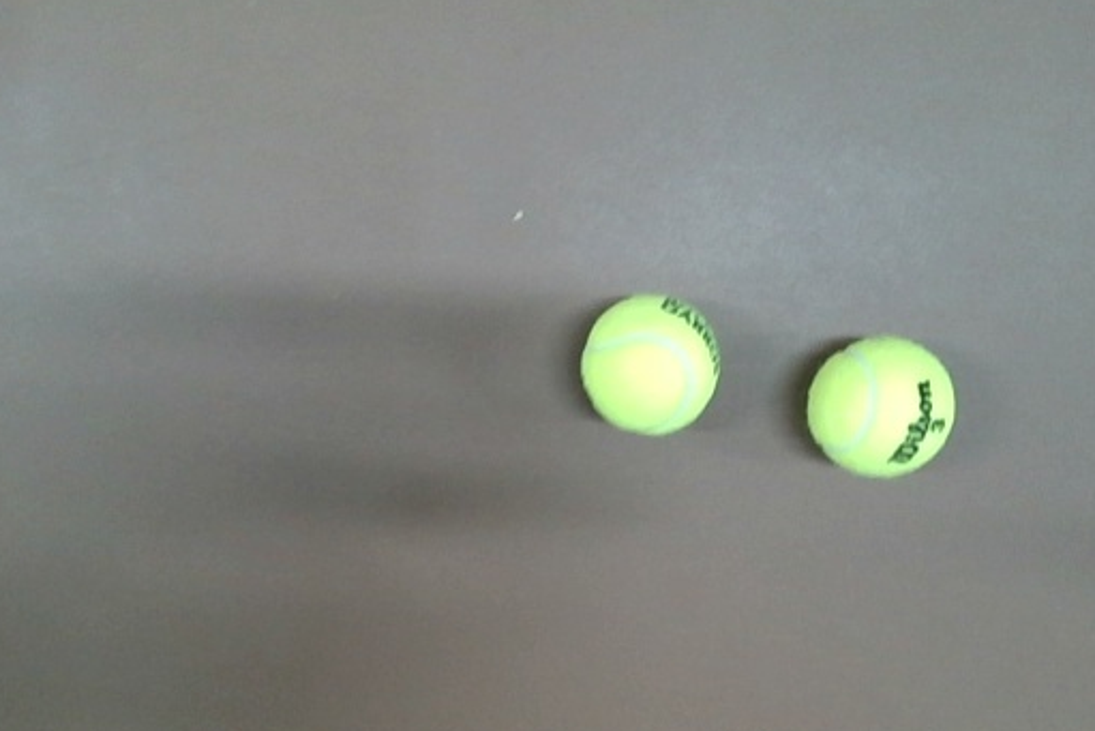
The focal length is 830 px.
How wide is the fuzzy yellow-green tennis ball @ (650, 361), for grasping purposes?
Around 6.5 centimeters.

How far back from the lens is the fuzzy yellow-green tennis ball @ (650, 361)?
Around 38.3 centimeters.

